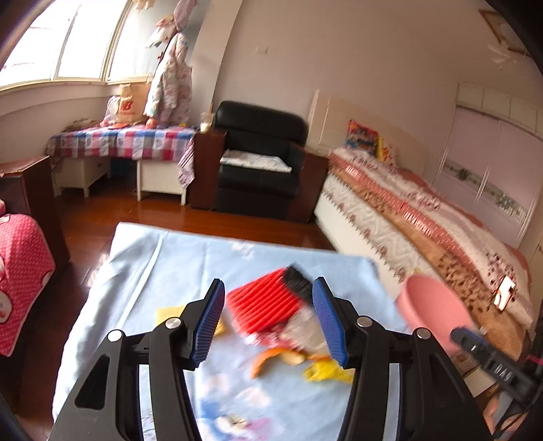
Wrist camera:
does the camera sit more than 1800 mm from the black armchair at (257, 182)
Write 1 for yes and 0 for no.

0

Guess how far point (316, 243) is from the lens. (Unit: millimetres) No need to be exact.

1435 mm.

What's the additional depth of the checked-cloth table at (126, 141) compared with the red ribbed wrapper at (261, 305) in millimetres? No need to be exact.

Just about 829 mm.

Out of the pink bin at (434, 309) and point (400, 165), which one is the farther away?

Point (400, 165) is deeper.

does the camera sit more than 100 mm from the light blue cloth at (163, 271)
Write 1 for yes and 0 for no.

1

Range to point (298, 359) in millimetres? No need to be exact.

217 mm.

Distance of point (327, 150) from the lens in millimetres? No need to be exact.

That's 1899 mm.

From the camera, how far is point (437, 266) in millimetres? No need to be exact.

Roughly 578 mm.

